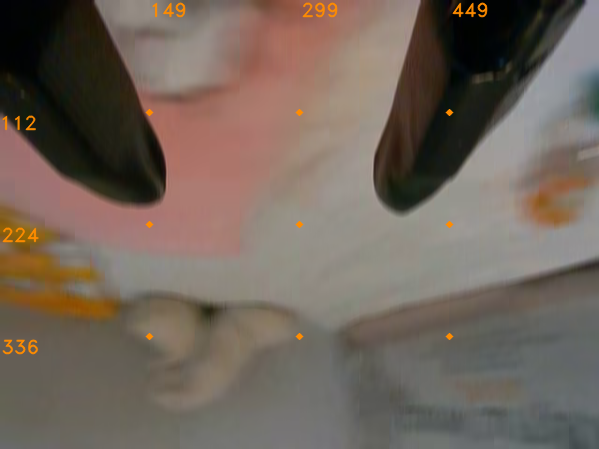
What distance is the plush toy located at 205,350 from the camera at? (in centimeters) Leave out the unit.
100.5
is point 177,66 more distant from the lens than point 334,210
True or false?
False
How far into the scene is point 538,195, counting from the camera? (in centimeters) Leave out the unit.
39.9
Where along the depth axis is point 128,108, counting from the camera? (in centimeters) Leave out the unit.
8.6
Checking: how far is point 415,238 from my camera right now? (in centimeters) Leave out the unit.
60.2
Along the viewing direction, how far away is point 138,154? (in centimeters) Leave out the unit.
8.9
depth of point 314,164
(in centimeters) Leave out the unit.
43.9
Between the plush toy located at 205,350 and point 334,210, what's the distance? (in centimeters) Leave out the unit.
65.3
